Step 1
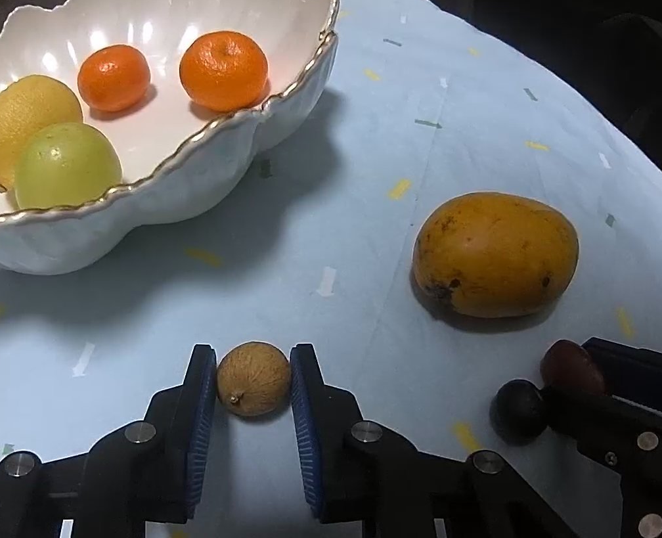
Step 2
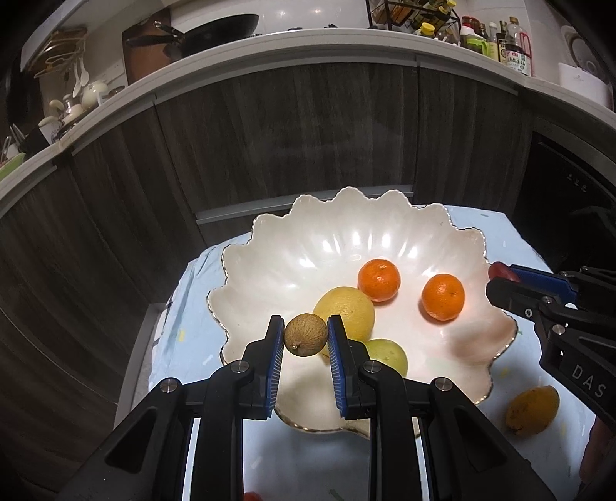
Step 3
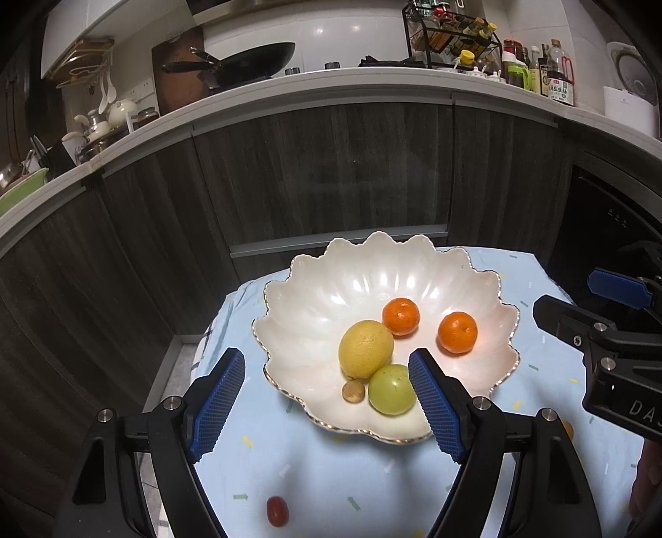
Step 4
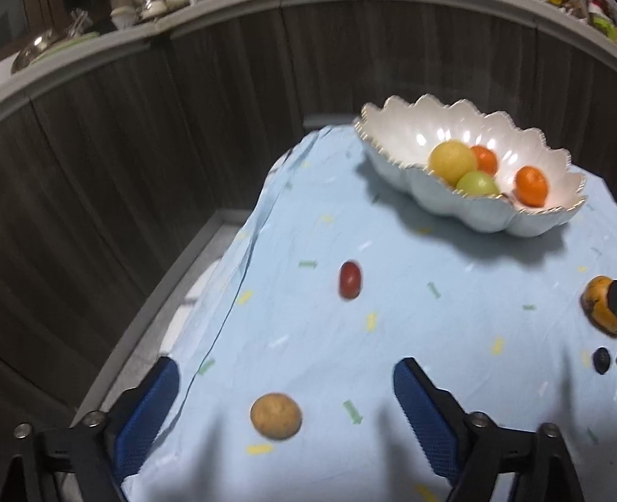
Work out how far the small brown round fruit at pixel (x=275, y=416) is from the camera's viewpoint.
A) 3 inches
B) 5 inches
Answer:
B)
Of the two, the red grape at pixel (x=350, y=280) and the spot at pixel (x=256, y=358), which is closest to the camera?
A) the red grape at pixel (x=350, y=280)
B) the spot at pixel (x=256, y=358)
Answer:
B)
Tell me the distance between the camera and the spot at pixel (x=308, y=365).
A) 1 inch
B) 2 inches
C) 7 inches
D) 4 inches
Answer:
C)
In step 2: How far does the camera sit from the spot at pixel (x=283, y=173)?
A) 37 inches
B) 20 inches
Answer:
B)
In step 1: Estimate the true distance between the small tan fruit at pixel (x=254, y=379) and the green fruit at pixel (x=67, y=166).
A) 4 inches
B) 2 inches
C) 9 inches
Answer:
A)
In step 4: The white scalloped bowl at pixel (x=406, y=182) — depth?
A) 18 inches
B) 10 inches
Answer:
B)
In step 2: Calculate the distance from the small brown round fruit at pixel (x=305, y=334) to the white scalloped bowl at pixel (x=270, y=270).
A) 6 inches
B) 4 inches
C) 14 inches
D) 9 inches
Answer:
A)
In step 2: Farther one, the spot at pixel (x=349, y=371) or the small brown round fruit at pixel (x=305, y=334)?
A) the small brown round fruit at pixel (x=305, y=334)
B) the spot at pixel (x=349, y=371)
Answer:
A)
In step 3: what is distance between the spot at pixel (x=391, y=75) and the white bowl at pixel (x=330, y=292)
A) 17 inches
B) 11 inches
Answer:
A)
